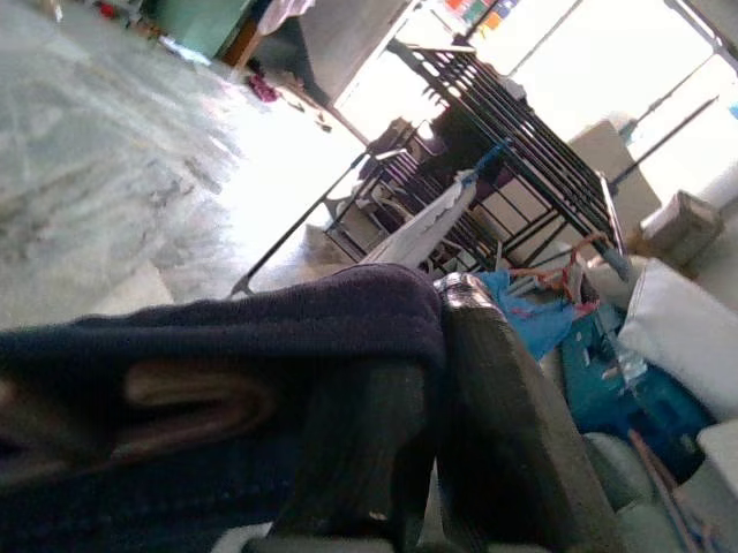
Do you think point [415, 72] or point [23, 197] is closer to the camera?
point [415, 72]
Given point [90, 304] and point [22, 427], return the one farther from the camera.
point [90, 304]
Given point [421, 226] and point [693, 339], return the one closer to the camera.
point [421, 226]
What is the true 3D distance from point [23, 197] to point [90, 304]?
33.0 centimeters
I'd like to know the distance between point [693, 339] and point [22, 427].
133.9 centimeters
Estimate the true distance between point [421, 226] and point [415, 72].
27.0 centimeters
